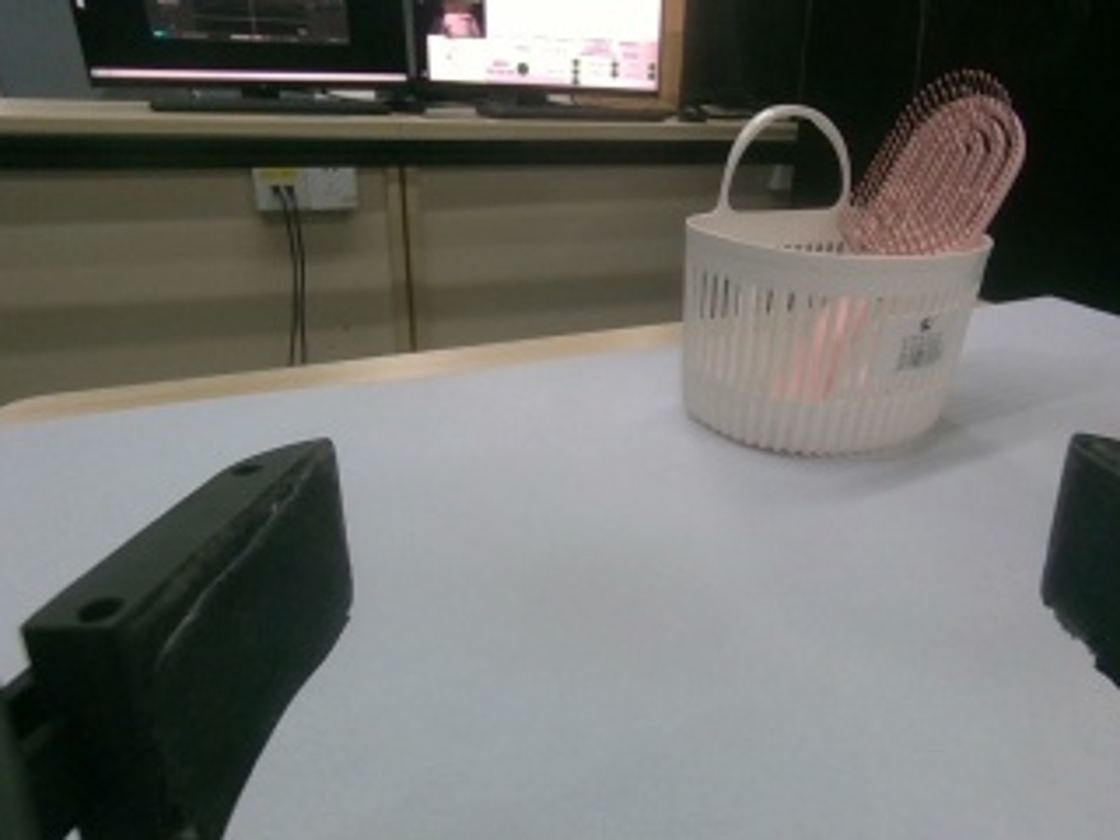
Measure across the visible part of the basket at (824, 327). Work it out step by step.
Real span ~ 13.7 cm
Opposite edges: (687, 251), (963, 327)
Span in the image = sqrt((963 - 687)**2 + (327 - 251)**2) = 286 px
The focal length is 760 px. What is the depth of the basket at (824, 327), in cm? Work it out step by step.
Distance = focal length * real span / span in the image = 760 * 13.7 / 286 = 36.4 cm
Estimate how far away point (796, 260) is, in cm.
32.8
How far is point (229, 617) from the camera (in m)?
0.069
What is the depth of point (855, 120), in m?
1.558
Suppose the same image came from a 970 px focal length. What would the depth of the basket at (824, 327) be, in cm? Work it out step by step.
Distance = focal length * real span / span in the image = 970 * 13.7 / 286 = 46.5 cm
